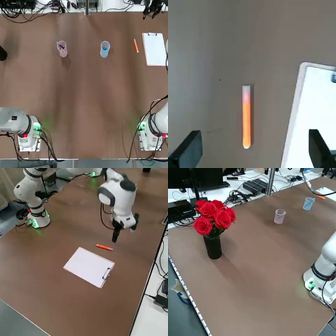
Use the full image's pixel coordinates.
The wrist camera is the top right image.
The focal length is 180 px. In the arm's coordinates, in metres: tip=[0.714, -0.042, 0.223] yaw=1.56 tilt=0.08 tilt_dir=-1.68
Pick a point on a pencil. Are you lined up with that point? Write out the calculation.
Pencil: pixel (245, 116)
Spot straight below the gripper: (271, 82)
Error right in the picture ≈ -0.053 m
Error up in the picture ≈ -0.072 m
Picture right, in the arm's axes = (cos(yaw), sin(yaw)) = (cos(1.56), sin(1.56)) = (0.011, 1.000)
Picture up, in the arm's axes = (-sin(yaw), cos(yaw)) = (-1.000, 0.011)
Move = error right · picture right + error up · picture up = -0.053 · (0.011, 1.000) + (-0.072) · (-1.000, 0.011) = (0.071, -0.054) m
New position = tip + move = (0.714, -0.042) + (0.071, -0.054) = (0.785, -0.096) m
Length of the move = √(0.071² + (-0.054)²) = 0.089 m
Lined up (within 0.02 m)? 0.089 ≥ 0.02, so no
